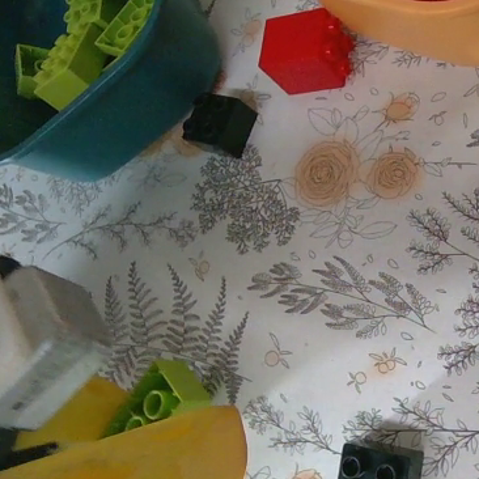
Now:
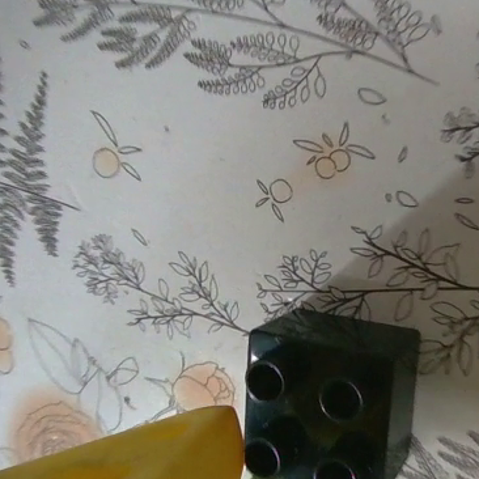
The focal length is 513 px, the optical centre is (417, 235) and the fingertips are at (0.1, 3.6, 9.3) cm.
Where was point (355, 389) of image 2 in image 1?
[392, 470]
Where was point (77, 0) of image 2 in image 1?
[271, 280]
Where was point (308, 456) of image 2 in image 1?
out of view
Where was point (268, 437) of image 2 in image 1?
out of view
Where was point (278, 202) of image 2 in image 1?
[358, 383]
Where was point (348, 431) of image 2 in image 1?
out of view
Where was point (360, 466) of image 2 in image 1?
out of view
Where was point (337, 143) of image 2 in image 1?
[389, 356]
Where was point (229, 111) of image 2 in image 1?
[339, 338]
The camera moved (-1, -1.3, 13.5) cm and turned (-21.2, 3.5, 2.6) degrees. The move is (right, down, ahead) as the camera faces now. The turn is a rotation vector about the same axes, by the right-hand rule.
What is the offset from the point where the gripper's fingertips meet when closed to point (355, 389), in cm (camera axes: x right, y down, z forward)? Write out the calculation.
Same point in image 1: (392, 470)
Lens distortion: small
With the camera's turn undone = (392, 470) rotated by (21.2, -3.5, -2.6) degrees = (369, 268)
Disparity in y = 268 - 389 = -121 px
Pixels from centre = 268 - 235 = 33 px
Depth = (focal length * move down - pixels from centre * move ahead) / disparity = (513 * (-1.3) - 33 * 13.5) / (-121) = (-666.9 - 445.5) / (-121) = -1112.4 / (-121) = 9.2 cm
Right of the camera = (x - centre x) * depth / focal length = (355 - 417) * 9.2 / 513 = -1.1 cm
Down from the camera = (y - centre y) * depth / focal length = (389 - 235) * 9.2 / 513 = 2.8 cm
From the fingertips = (right, down, depth) - fingertips = (-1.1, 2.8, 9.2) - (0.1, 3.6, 9.3) = (-1.2, -0.8, -0.1) cm
Between the fingers? yes
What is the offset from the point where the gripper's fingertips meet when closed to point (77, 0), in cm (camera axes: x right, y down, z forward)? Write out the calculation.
Same point in image 1: (271, 280)
Lens distortion: small
With the camera's turn undone = (271, 280) rotated by (21.2, -3.5, -2.6) degrees = (228, 93)
Disparity in x = 228 - 77 = 151 px
Pixels from centre = 228 - 417 = -189 px
Depth = (focal length * move right - pixels from centre * move ahead) / disparity = (513 * (-1) - (-189) * 13.5) / 151 = (-513 - (-2551.5)) / 151 = 2038.5 / 151 = 13.5 cm
Right of the camera ≈ -9.1 cm
Down from the camera ≈ -6.3 cm
From the fingertips = (right, down, depth) - fingertips = (-9.1, -6.3, 13.5) - (0.1, 3.6, 9.3) = (-9.2, -9.9, 4.2) cm
Between the fingers? no
